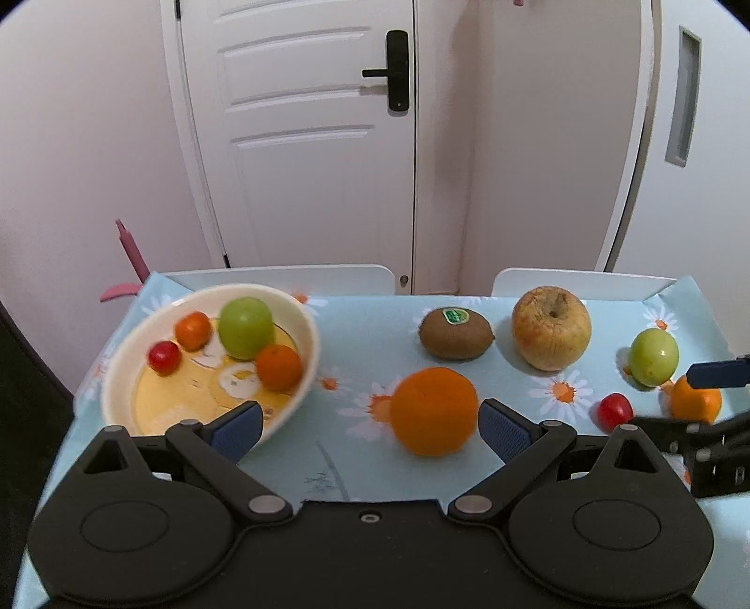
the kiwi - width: 0.045 m
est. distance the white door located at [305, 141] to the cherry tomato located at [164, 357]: 0.988 m
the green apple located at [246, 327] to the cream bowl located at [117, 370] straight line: 0.135 m
